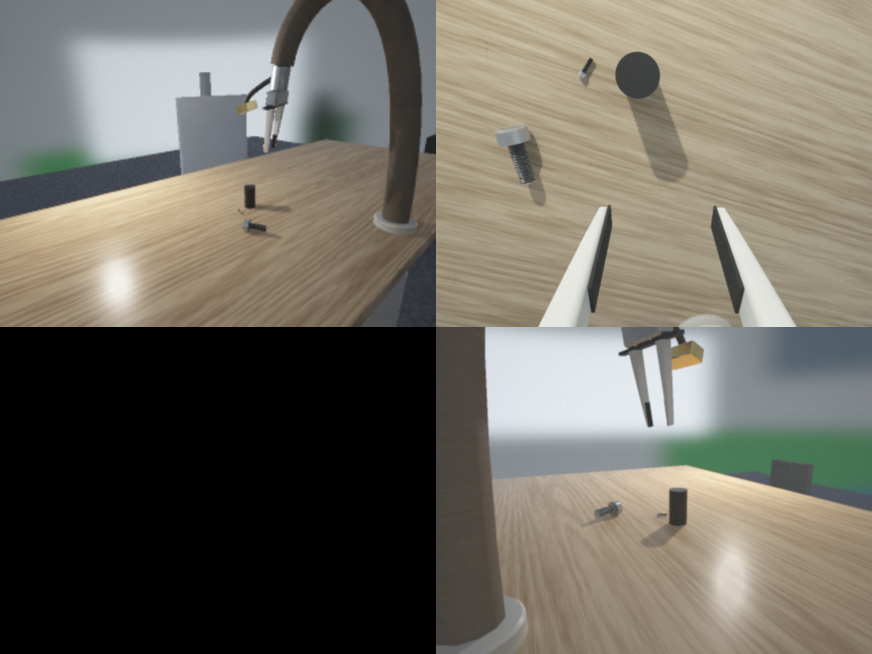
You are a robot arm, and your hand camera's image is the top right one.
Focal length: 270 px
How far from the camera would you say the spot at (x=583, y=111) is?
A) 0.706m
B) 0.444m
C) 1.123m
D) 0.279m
D

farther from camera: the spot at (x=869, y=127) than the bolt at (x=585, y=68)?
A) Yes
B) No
A

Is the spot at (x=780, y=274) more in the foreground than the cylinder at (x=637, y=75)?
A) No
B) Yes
A

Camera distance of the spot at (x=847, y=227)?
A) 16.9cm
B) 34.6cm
B

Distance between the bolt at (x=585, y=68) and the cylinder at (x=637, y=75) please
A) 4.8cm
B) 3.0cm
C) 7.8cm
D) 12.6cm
C

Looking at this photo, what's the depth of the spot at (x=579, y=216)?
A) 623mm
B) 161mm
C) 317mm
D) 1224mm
C

